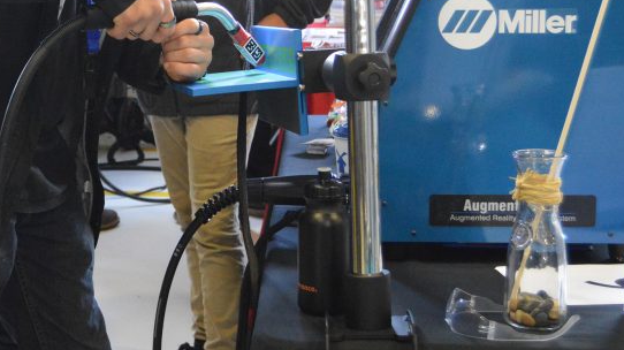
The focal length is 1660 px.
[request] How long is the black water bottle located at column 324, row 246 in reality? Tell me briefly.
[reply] around 0.19 m
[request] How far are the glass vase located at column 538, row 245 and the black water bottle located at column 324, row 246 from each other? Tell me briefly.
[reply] Looks like 0.27 m.
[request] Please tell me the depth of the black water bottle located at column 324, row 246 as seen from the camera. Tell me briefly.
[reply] Somewhere near 2.12 m.
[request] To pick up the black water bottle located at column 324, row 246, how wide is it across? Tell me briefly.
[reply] Roughly 0.06 m.
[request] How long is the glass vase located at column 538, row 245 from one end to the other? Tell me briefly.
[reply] around 0.23 m
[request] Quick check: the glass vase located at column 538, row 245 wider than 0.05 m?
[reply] Yes.
